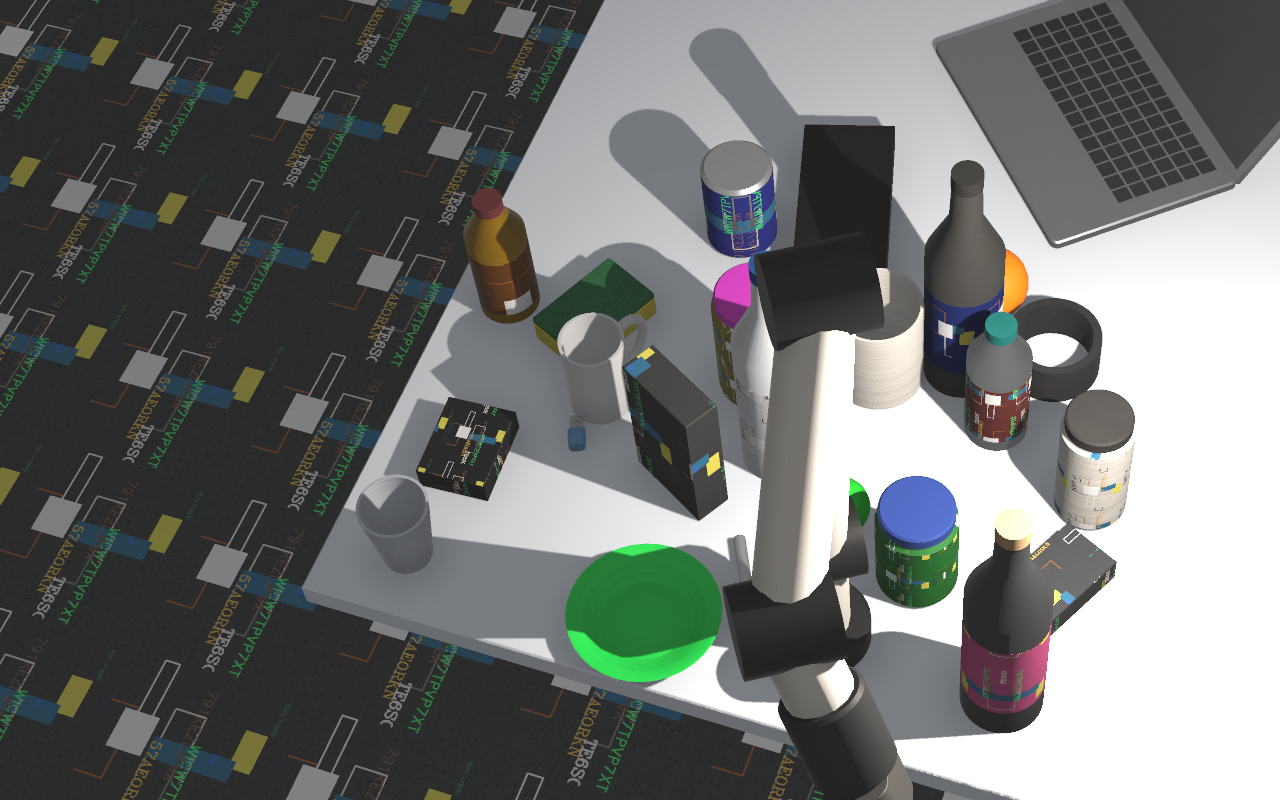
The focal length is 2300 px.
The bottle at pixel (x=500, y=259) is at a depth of 2.30 m.
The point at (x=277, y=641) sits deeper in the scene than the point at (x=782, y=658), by 1.52 m.
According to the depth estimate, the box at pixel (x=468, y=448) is 2.27 m from the camera.
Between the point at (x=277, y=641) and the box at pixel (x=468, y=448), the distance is 0.97 m.
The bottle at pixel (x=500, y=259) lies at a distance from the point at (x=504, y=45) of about 1.50 m.
